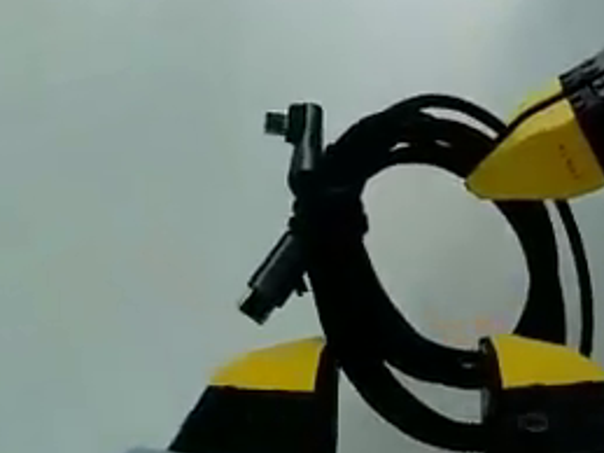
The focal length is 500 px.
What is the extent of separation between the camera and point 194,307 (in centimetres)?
24.9

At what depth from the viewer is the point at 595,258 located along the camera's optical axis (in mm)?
274

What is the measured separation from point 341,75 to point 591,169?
272 mm

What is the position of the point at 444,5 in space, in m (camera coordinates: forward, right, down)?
(0.460, 0.145, -0.230)

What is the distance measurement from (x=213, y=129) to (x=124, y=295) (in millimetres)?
132

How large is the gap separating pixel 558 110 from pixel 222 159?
220 mm

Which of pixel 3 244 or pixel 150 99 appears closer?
pixel 3 244

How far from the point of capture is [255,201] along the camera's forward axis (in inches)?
11.48

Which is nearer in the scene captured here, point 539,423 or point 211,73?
point 539,423

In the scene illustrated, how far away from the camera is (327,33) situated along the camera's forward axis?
0.408 m

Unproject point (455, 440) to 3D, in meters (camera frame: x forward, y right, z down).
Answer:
(0.124, 0.039, 0.062)

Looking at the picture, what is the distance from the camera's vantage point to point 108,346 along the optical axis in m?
0.230

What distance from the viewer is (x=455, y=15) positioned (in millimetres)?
452

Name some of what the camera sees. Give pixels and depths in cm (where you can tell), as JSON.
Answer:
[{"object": "round white table", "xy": [71, 152], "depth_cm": 30.3}, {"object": "coiled black cable", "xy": [432, 269]}]

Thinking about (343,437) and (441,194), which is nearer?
(343,437)

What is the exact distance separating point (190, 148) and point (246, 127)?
4.2cm

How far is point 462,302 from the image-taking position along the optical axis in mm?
257

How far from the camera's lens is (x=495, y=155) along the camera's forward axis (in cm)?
14.5
